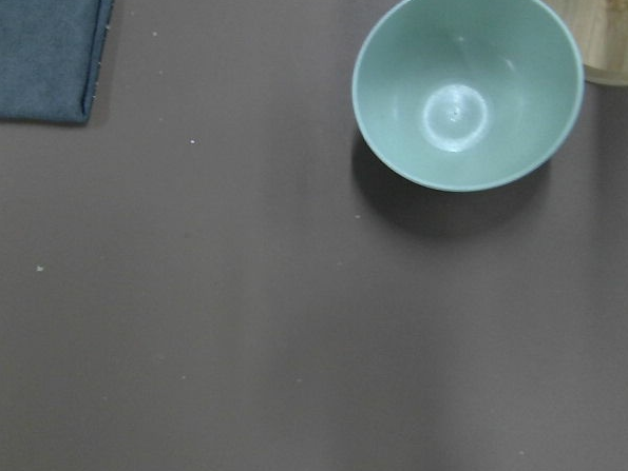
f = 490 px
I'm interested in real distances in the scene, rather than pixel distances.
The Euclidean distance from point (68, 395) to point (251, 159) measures 229 mm.
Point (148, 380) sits 366 mm from the camera.
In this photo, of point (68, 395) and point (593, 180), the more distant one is point (68, 395).
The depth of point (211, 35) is 391 mm.
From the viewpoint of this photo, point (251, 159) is 371 mm away.
